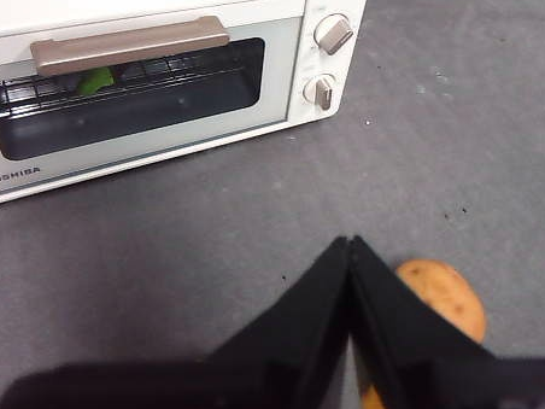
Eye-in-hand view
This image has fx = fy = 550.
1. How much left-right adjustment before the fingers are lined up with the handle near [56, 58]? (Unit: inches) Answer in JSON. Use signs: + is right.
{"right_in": -8}
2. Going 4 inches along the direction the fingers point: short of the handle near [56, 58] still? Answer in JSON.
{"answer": true}
